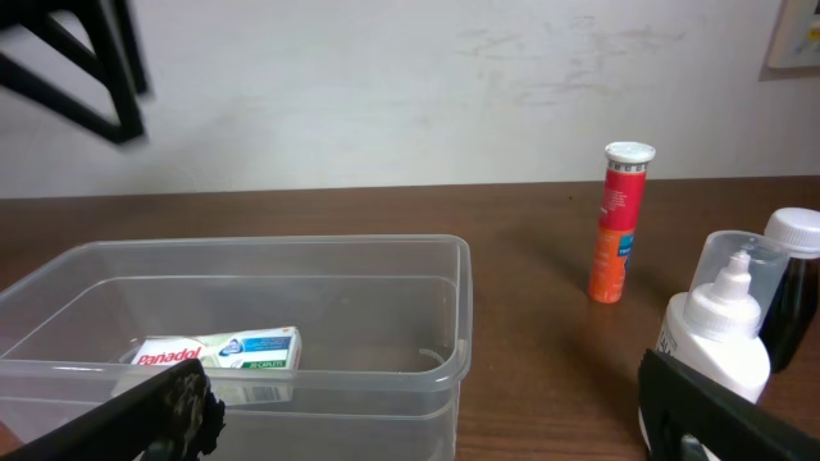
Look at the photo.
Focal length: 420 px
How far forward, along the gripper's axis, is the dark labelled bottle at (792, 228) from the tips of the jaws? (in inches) 6.0 in
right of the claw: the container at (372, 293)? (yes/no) No
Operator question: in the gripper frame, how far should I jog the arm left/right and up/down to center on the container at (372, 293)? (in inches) Left by 1.1 in, down by 4.2 in
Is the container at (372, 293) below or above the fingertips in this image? Above
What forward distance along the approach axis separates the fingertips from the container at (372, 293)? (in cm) 19.9 cm
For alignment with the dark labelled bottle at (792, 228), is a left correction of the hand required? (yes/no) No
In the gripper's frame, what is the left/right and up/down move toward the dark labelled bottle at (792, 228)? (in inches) Right by 9.0 in, down by 1.2 in
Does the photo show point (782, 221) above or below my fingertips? Above
